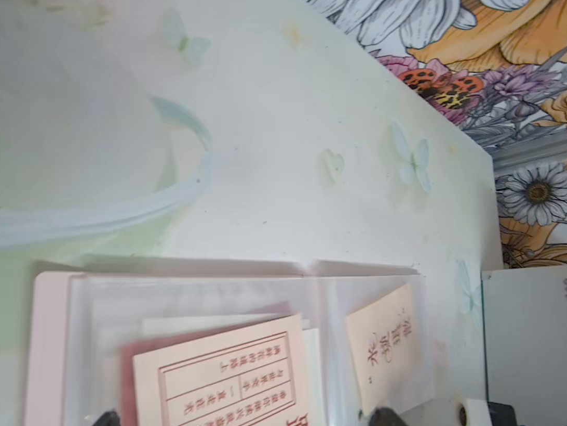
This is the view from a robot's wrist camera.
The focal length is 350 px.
[INFO] viewer distance to the spot at (451,160): 63 cm
[INFO] the spot at (124,336) distance from lens: 21 cm
[INFO] the spot at (124,336) distance from the spot at (196,192): 11 cm
[INFO] farther target (the spot at (7,327), the spot at (207,12)): The spot at (207,12)
